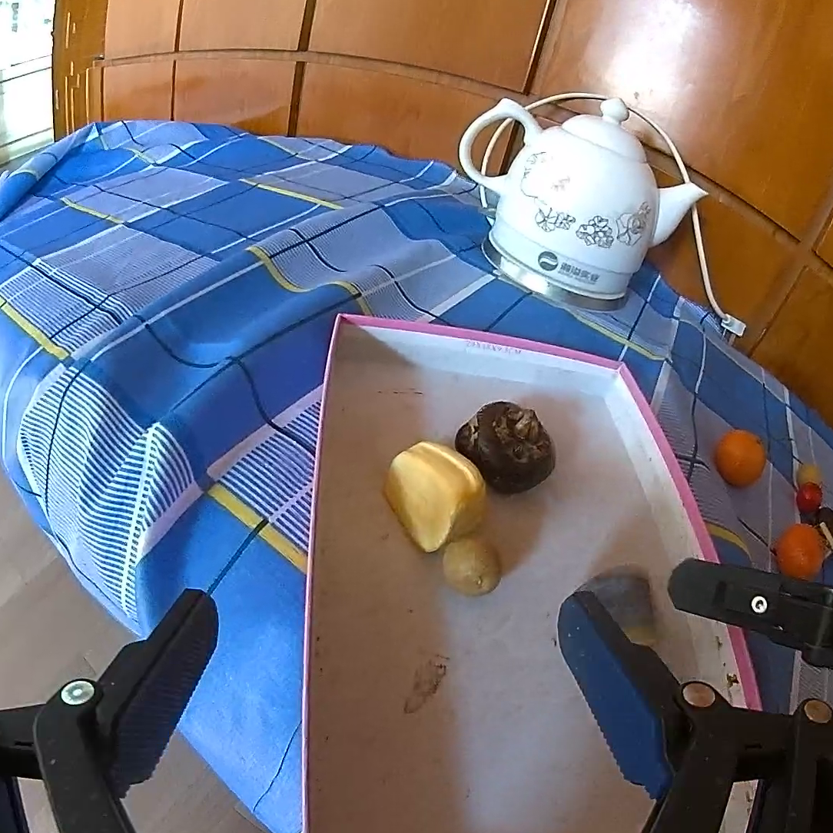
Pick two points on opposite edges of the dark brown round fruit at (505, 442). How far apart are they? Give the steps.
Actual size ≈ 4.4 cm
Edges: (478, 411), (541, 481)
Size in pixels = √((541 - 478)² + (481 - 411)²) = 94 px
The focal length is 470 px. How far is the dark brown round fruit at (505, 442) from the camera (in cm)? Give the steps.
Distance from the camera = focal length × actual size / size in pixels = 470 × 4.4 / 94 = 22.0 cm
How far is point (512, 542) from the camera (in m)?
0.203
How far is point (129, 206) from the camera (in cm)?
39.3
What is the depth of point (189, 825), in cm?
49.8
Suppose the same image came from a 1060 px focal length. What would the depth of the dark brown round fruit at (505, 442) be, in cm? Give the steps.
Distance from the camera = focal length × actual size / size in pixels = 1060 × 4.4 / 94 = 49.6 cm
